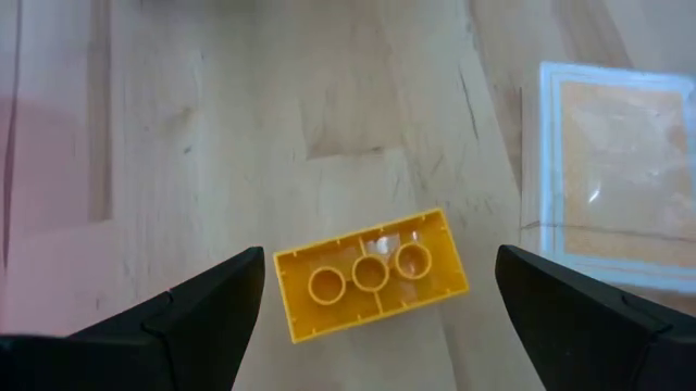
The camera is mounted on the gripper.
> camera to the spot at pixel <262, 173> distance pls
I need it in cm.
15.6 centimetres
> How far does the yellow brick at <370, 273> lie from the point of view of this shot in cm?
12.6 centimetres
> The spot at pixel <526, 194> nearer to the lens than the spot at pixel <211, 272>?
no
> From the camera's viewpoint, is the spot at pixel <202, 314> closer in than the spot at pixel <646, 101>?
yes
> What's the depth to the spot at pixel <531, 155> in cm?
14.8 centimetres
> What's the camera's distance to the spot at pixel <370, 324> in cm?
14.1 centimetres
